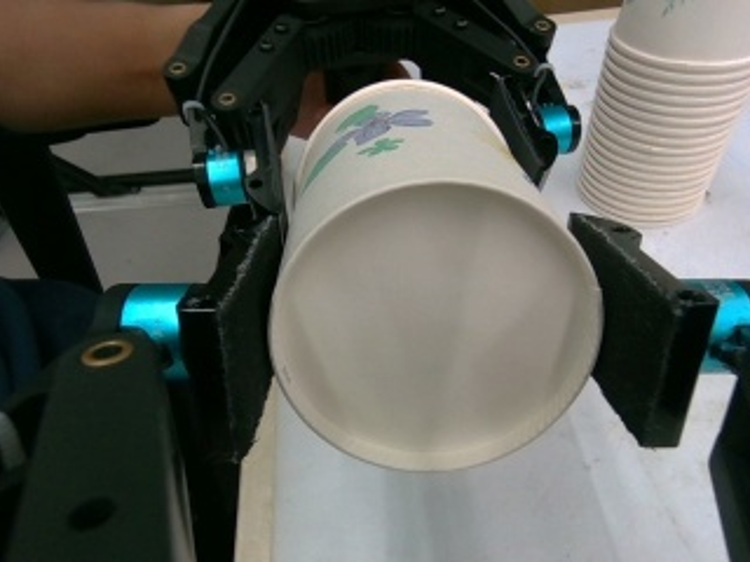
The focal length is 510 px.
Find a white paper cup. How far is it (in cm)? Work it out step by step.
Position in the image: (437, 300)
Opposite edges: (278, 381), (540, 198)
Apparent span = sqrt((540 - 278)**2 + (381 - 198)**2) = 320 px
Physical span ~ 5.0 cm
Distance = focal length * physical span / apparent span = 510 * 5.0 / 320 = 8.0 cm
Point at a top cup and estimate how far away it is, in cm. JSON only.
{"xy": [683, 29], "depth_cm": 22.1}
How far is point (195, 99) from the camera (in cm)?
15.1
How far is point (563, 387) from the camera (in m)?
0.086
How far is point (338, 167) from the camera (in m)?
0.090
